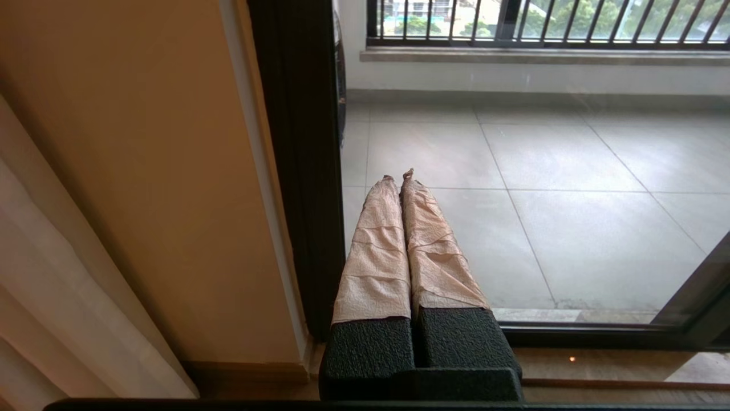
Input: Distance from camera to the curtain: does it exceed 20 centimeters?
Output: Yes.
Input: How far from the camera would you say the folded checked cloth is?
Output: I can't tell, because I don't see any folded checked cloth.
